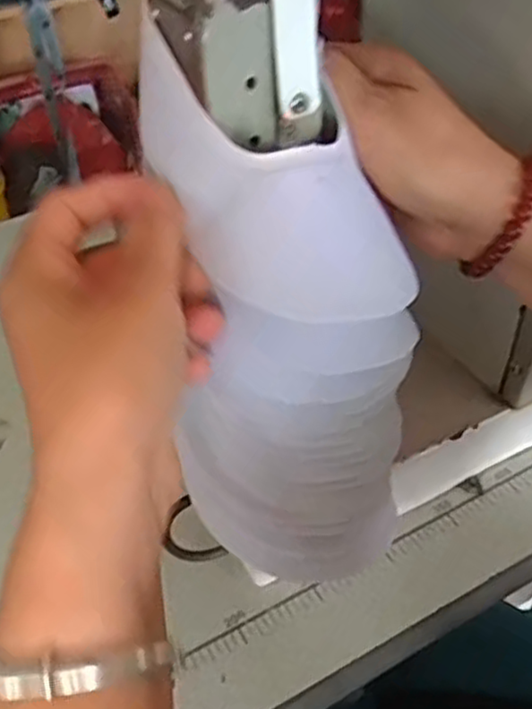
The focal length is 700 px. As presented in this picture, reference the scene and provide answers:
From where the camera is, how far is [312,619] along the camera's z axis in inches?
15.50

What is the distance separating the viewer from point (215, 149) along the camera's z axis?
0.249m

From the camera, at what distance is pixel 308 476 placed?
0.303 m

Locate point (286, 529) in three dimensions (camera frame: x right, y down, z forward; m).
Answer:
(0.009, 0.079, 0.313)

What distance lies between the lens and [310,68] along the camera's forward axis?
0.258 m

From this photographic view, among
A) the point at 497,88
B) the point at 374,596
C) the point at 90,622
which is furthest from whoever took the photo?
the point at 374,596

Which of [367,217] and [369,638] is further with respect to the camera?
[369,638]

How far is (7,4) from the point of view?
1814 mm

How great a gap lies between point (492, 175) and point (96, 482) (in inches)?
7.63

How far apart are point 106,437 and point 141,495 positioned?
0.021 meters

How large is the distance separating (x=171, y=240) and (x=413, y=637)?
10.72 inches

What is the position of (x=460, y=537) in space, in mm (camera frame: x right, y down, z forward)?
(120, 113, 431)

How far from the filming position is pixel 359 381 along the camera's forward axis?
0.271m

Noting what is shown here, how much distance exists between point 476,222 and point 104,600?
0.206 meters

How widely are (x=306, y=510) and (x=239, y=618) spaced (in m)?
0.122

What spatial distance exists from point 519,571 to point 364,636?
103 mm

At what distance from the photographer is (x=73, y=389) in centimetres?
19.9

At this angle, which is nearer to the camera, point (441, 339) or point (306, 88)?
point (306, 88)

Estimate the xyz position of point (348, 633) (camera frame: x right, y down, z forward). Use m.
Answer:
(0.046, 0.156, 0.389)

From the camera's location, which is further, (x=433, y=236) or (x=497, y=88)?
(x=497, y=88)

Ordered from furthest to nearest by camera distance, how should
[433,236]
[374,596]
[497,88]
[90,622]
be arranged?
1. [374,596]
2. [497,88]
3. [433,236]
4. [90,622]

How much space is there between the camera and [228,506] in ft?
1.063

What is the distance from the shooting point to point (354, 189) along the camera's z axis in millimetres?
264
